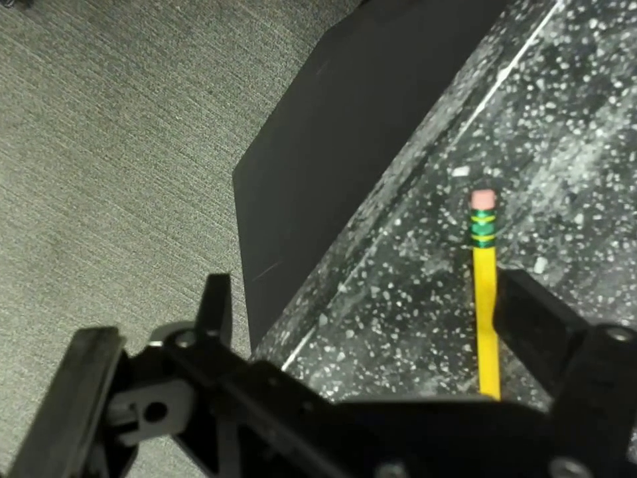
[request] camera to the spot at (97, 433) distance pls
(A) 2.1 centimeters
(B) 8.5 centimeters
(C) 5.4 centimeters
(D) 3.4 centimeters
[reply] B
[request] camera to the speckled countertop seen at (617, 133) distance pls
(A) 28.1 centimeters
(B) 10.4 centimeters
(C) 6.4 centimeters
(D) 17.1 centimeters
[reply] D
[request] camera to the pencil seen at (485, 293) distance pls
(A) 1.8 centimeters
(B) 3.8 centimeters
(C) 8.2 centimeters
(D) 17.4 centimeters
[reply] D
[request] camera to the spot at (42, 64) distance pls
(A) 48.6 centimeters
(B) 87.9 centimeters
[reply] B
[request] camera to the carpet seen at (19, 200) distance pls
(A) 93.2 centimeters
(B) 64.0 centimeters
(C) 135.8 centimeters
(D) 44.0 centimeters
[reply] A
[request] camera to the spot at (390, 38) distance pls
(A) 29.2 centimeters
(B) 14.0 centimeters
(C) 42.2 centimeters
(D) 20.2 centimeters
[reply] C
